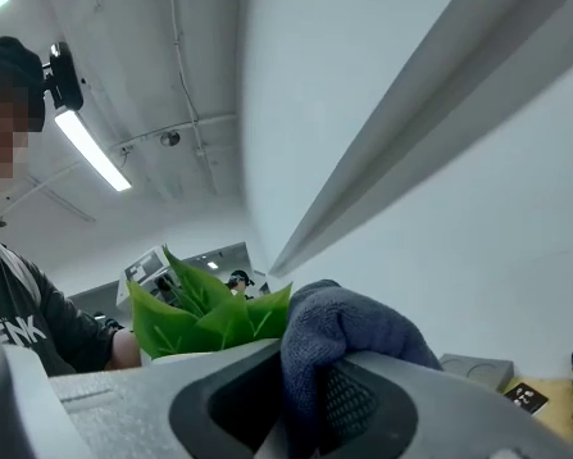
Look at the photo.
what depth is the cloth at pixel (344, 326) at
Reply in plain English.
Roughly 7.5 centimetres from the viewpoint.
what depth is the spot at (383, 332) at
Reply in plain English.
Roughly 7.5 centimetres from the viewpoint.
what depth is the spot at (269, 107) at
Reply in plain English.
Roughly 96.4 centimetres from the viewpoint.
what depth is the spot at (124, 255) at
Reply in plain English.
Roughly 275.1 centimetres from the viewpoint.
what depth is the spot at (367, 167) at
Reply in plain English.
Roughly 63.3 centimetres from the viewpoint.
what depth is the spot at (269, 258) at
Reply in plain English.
Roughly 231.2 centimetres from the viewpoint.
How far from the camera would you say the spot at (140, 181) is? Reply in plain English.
248.7 centimetres or so.
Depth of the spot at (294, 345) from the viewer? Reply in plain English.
Around 7.3 centimetres.
